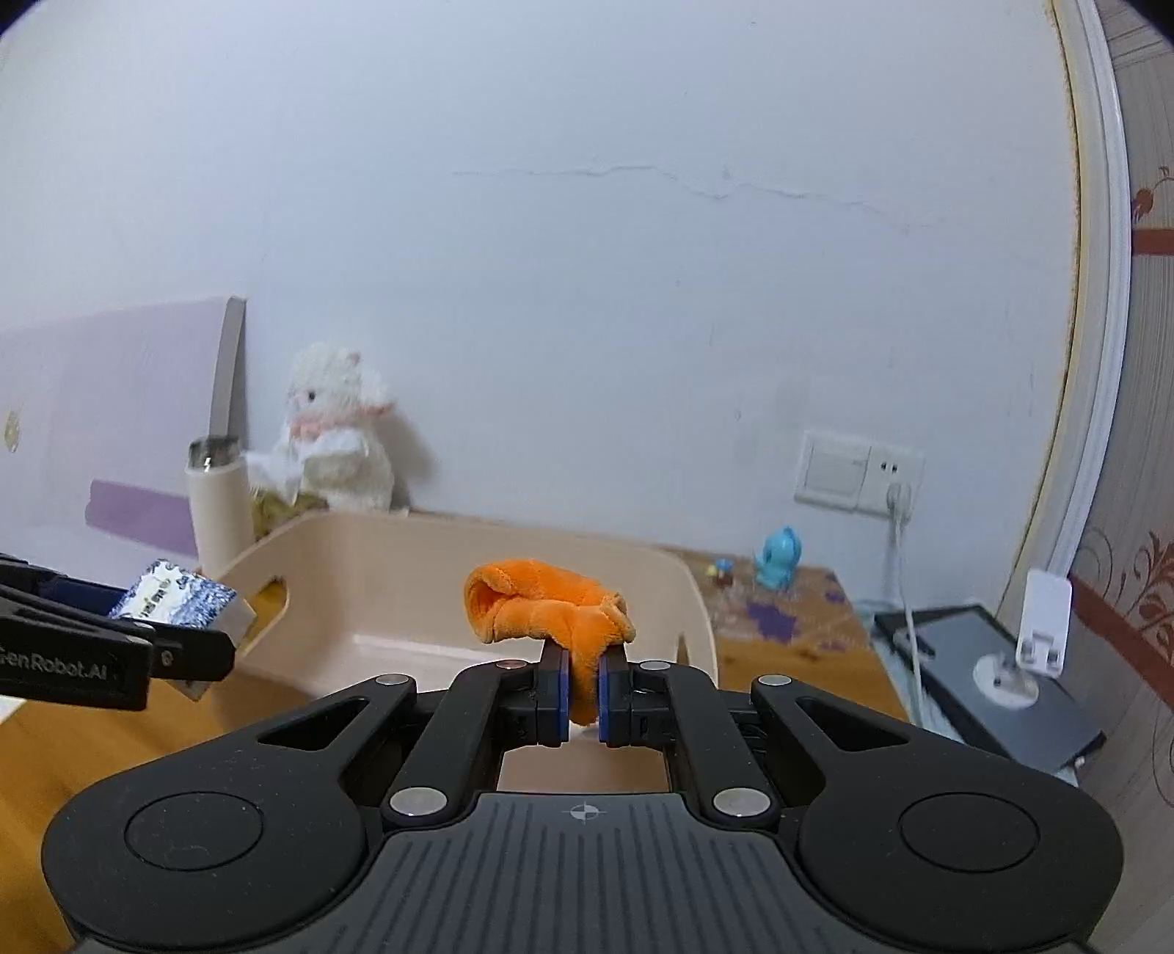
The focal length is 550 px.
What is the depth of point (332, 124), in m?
0.536
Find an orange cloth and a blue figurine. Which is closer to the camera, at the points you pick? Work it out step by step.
Orange cloth: at (511, 597), depth ≈ 13.7 cm
Blue figurine: at (780, 555), depth ≈ 59.4 cm
Depths: 13.7 < 59.4
Closer to the camera: orange cloth
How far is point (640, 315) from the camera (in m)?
0.598
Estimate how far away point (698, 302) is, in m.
0.584
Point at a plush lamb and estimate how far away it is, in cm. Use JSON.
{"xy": [328, 452], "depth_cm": 55.8}
